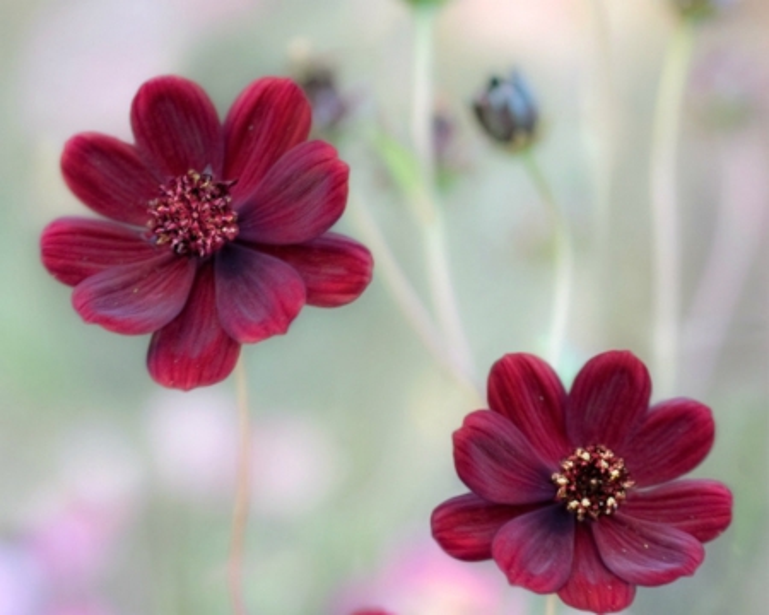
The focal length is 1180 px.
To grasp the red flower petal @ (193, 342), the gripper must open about 1 centimeter.
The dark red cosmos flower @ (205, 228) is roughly 4 centimeters across.
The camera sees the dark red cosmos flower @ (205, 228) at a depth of 16 centimeters.
